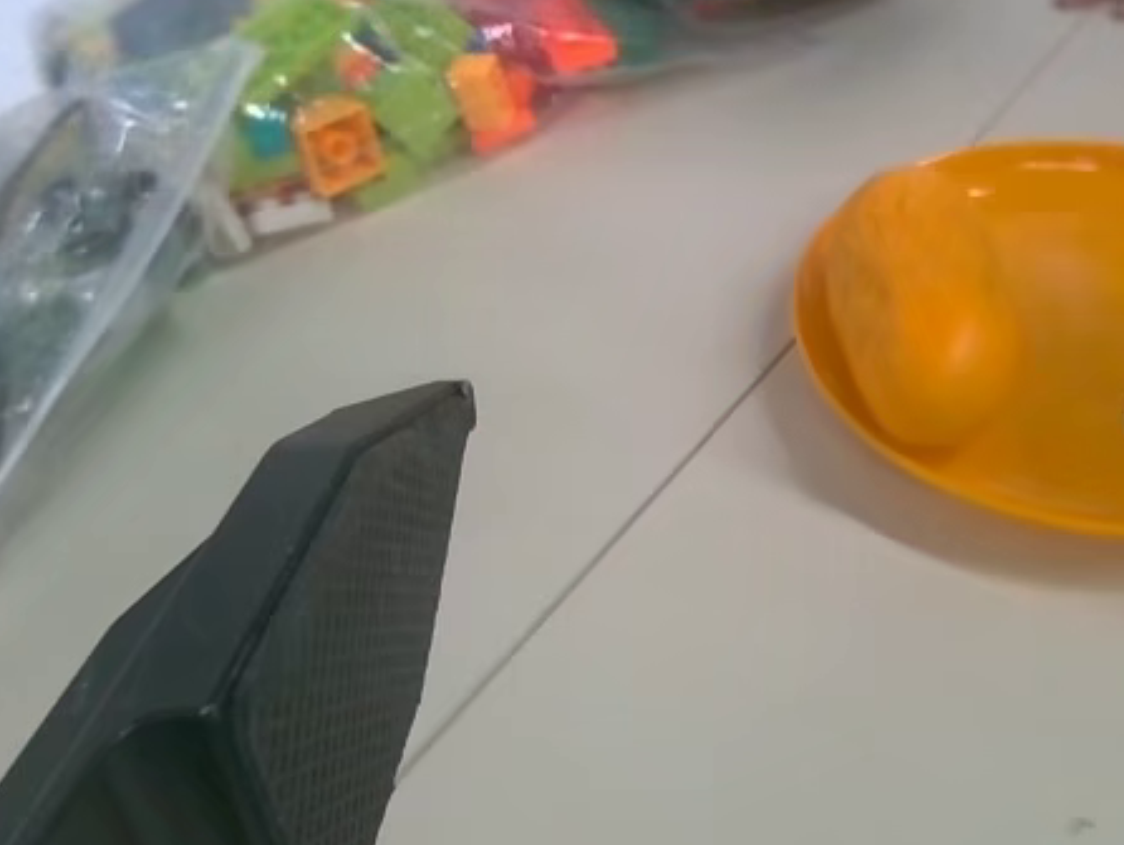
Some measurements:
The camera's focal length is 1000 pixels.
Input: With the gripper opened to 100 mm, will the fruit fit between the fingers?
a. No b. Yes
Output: b. Yes
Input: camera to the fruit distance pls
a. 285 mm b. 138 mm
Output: a. 285 mm
